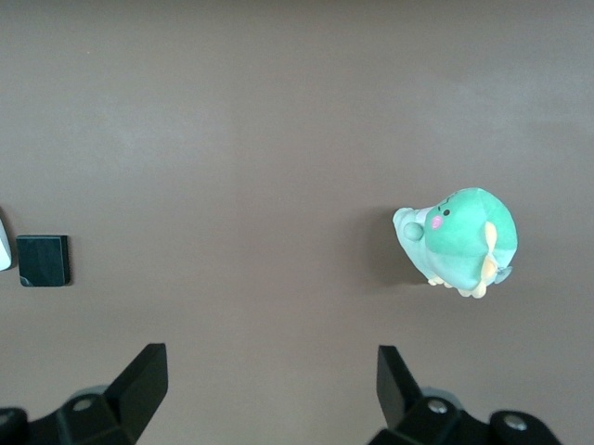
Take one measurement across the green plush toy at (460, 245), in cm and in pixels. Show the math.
True size ≈ 12.5 cm
Endpoints: (446, 198), (476, 298)
Size in the image = sqrt((476 - 446)^2 + (298 - 198)^2) = 104 px
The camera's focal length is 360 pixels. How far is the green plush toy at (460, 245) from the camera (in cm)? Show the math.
Depth = focal length * true size / size in the image = 360 * 12.5 / 104 = 43.3 cm
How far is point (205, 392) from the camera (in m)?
0.62
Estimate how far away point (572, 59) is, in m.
0.55
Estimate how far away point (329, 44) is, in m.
0.55
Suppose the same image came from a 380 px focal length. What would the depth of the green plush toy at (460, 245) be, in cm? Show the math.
Depth = focal length * true size / size in the image = 380 * 12.5 / 104 = 45.7 cm
